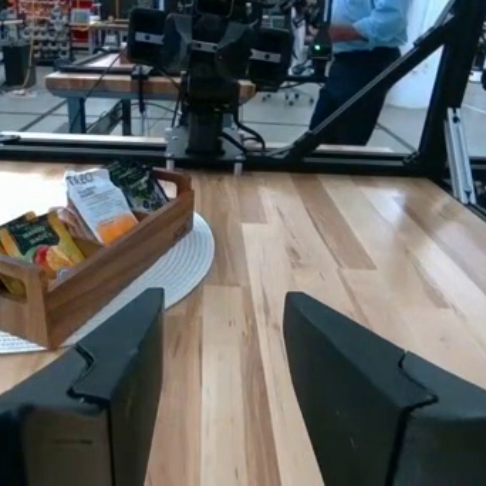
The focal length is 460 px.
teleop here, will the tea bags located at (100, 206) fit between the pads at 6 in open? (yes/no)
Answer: yes
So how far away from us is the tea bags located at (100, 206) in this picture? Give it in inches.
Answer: 16.3 in
